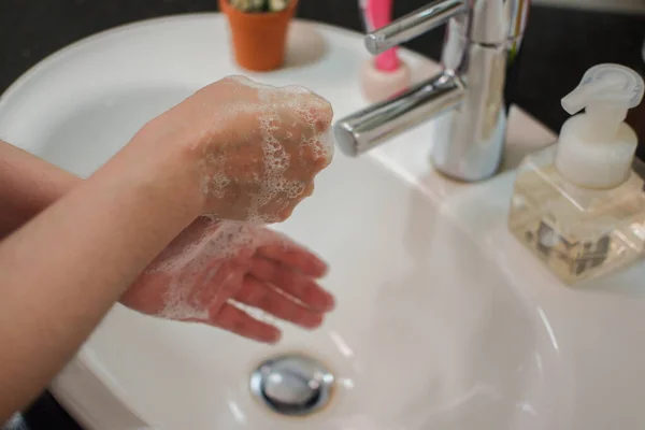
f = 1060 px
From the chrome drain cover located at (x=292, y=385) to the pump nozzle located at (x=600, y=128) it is 27.8 cm.
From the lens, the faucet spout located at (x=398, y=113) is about 66.7 cm away.
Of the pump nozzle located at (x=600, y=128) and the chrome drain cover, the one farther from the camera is the chrome drain cover.
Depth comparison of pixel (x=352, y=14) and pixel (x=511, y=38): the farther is pixel (x=352, y=14).
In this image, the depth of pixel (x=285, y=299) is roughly 72.4 cm.
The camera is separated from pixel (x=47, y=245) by 52.0 cm.
